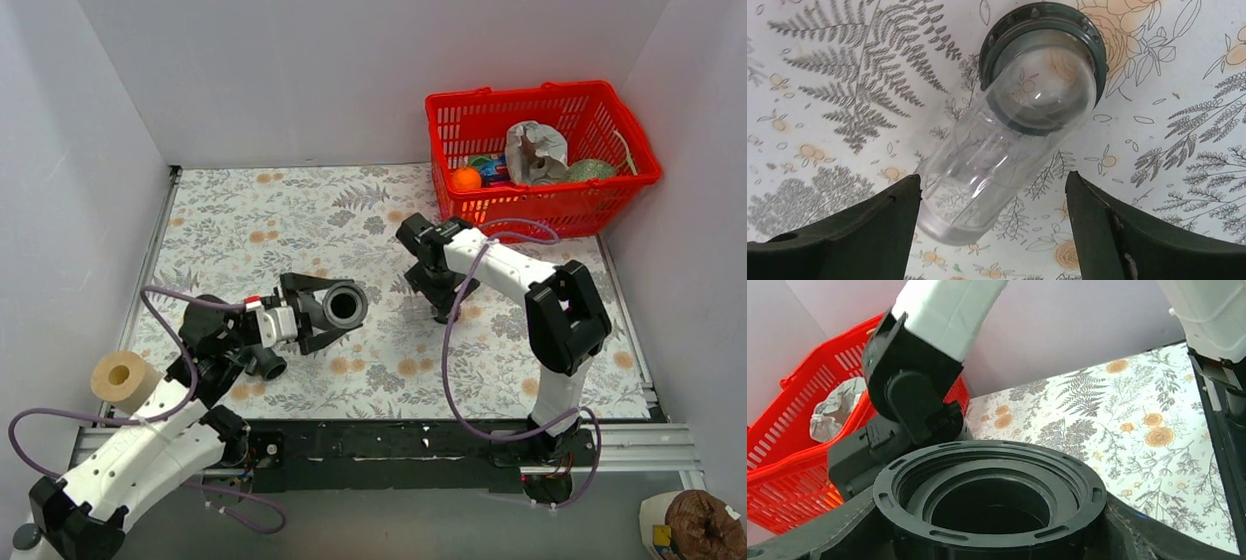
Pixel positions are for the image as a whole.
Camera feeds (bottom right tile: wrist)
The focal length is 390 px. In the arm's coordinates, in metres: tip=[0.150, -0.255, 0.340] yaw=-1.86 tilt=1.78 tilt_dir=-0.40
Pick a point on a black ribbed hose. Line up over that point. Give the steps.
Black ribbed hose: pixel (989, 491)
Spot straight below the gripper: (990, 482)
Gap right in the image ≈ 0.002 m
Gap up in the image ≈ -0.012 m
Image right, in the arm's axes = (cos(yaw), sin(yaw)) = (cos(-1.86), sin(-1.86)) = (-0.285, -0.958)
Image up, in the arm's axes = (-sin(yaw), cos(yaw)) = (0.958, -0.285)
Move = gap right × image right + gap up × image up = 0.002 × (-0.285, -0.958) + (-0.012) × (0.958, -0.285) = (-0.012, 0.002) m
Target = tip + move = (0.150, -0.255) + (-0.012, 0.002) = (0.138, -0.253) m
Distance to move = √((-0.012)² + 0.002²) = 0.012 m
Lined up before the move (within 0.02 m)? 0.012 < 0.02, so yes
